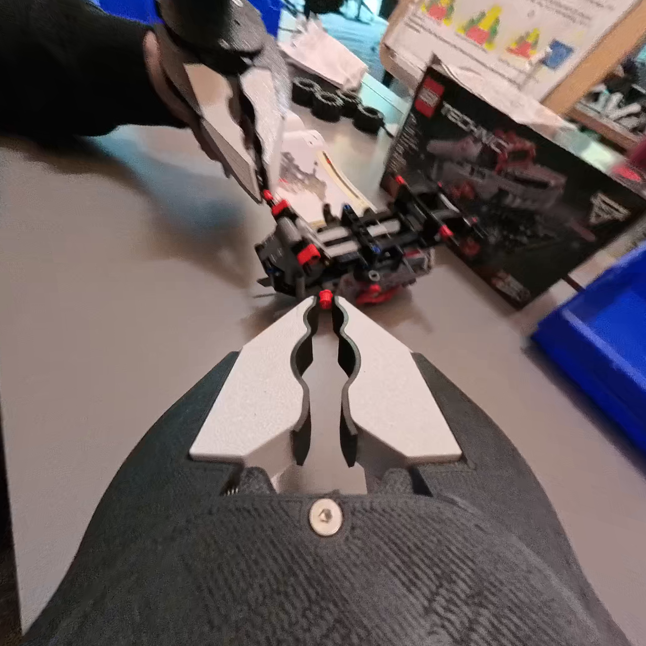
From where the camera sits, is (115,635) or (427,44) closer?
(115,635)

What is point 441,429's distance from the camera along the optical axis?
0.069 m

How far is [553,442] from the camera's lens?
0.239 metres

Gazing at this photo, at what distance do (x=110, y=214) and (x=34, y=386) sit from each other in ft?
0.564

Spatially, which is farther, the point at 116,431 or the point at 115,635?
the point at 116,431

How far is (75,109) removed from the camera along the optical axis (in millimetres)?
269

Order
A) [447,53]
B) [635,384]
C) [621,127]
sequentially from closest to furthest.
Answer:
[635,384] → [447,53] → [621,127]

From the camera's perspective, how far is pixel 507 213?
0.297 metres

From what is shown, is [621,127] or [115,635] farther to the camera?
[621,127]

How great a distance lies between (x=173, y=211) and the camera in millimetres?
289

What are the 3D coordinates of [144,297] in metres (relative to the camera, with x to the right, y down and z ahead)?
(-0.146, -0.021, 0.227)

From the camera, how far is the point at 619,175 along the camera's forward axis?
237 mm

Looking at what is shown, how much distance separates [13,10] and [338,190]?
32.0 cm

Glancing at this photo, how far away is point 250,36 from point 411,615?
320mm

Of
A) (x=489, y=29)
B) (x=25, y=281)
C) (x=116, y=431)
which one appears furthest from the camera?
(x=489, y=29)

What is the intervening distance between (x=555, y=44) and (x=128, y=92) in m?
0.478

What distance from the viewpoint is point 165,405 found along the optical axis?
18.6cm

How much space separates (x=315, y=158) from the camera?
15.69 inches

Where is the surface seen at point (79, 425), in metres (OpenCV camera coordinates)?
(-0.148, 0.062, 0.170)

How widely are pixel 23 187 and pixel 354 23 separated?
588.5 cm

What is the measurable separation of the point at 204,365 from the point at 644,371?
0.470 m

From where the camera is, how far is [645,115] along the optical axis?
1091mm

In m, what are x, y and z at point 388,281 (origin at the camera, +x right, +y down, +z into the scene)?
(0.057, -0.036, 0.241)
